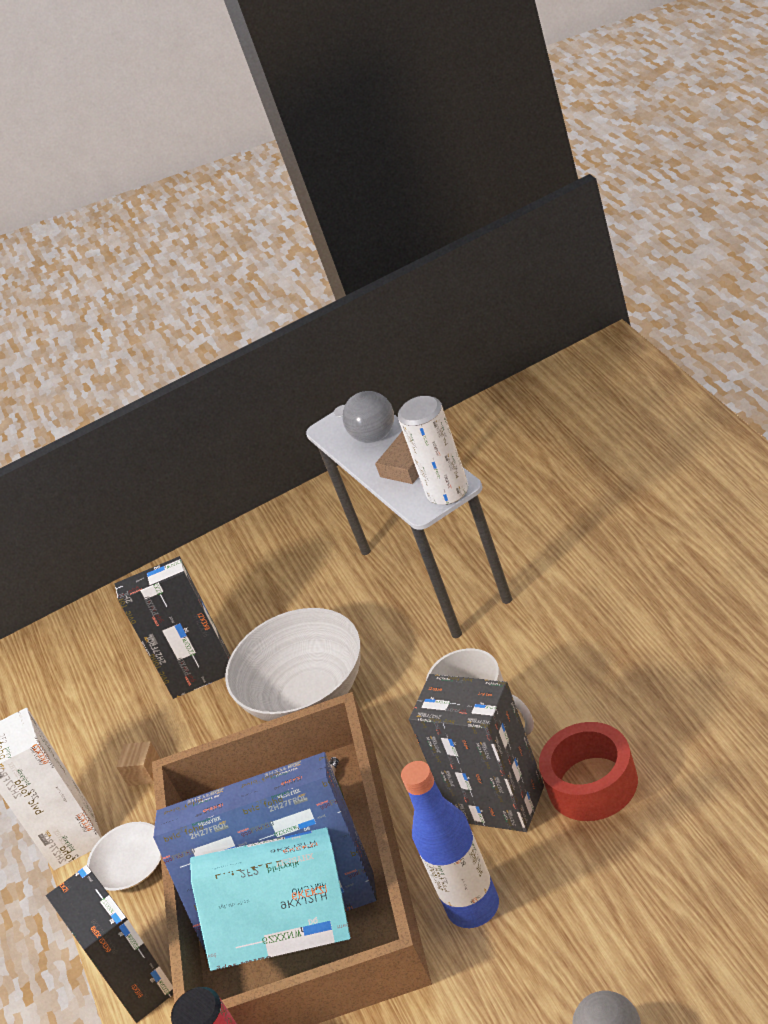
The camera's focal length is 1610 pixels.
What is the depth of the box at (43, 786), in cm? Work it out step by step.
Physical size ≈ 7.8 cm
Endpoints: (11, 808), (67, 771)
Apparent size = √((67 − 11)² + (808 − 771)²) = 67 px
Depth = focal length × physical size ÷ apparent size = 1610 × 7.8 ÷ 67 = 187.4 cm
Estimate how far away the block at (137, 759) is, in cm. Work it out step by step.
Physical size ≈ 5.2 cm
Endpoints: (136, 743), (140, 784)
Apparent size = √((140 − 136)² + (784 − 743)²) = 41 px
Depth = focal length × physical size ÷ apparent size = 1610 × 5.2 ÷ 41 = 204.2 cm
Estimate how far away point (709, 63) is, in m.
4.385
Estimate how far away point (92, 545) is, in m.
2.329
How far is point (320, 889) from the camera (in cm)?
168.7
